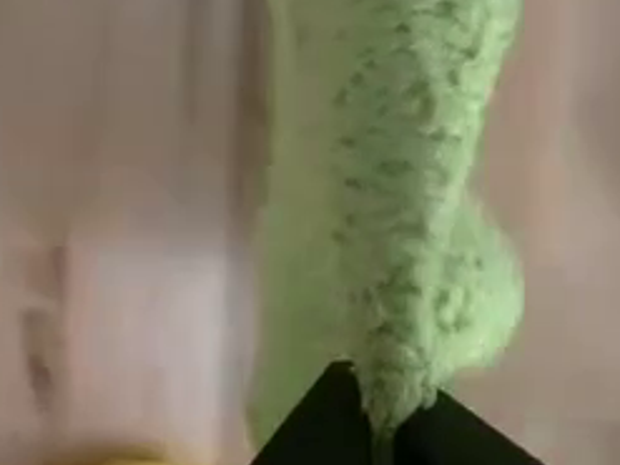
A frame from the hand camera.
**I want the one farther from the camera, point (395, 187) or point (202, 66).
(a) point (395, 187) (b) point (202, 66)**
(b)

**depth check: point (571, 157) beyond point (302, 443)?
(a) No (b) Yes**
(b)

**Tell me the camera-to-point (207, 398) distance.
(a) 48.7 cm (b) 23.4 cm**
(b)

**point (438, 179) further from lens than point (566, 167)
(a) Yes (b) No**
(b)

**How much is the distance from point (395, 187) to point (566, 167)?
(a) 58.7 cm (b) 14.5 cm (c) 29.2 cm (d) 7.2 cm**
(b)

